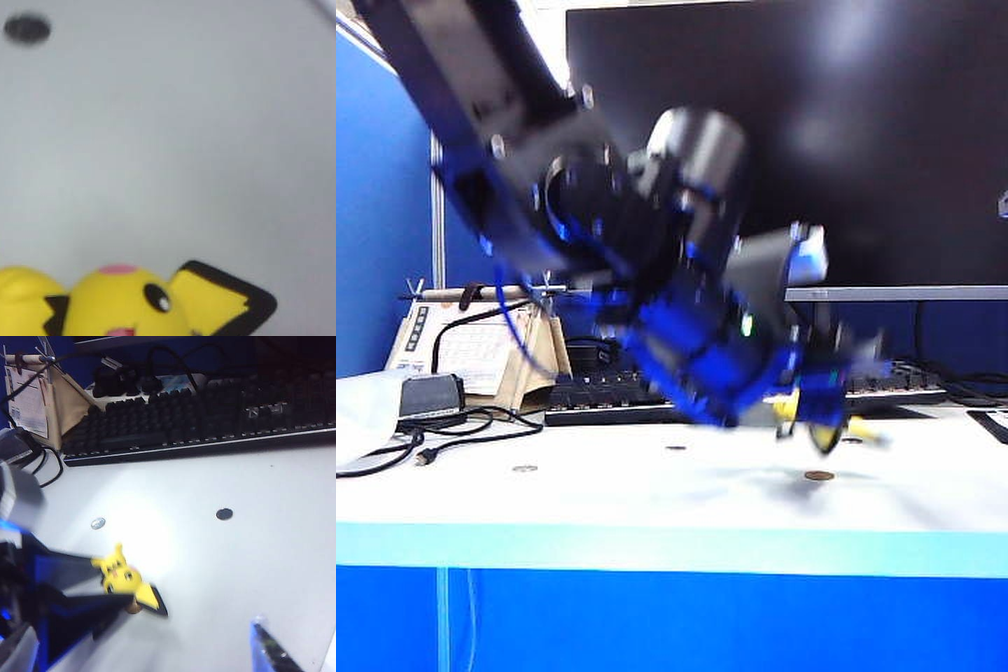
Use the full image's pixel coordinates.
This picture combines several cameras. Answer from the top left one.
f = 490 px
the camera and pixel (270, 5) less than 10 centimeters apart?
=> Nope
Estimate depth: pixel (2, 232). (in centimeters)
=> 15 centimeters
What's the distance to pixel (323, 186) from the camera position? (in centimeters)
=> 18 centimeters
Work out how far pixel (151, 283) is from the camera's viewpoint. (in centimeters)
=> 10 centimeters
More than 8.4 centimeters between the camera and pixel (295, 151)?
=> Yep
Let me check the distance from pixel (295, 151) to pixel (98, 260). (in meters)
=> 0.09 meters
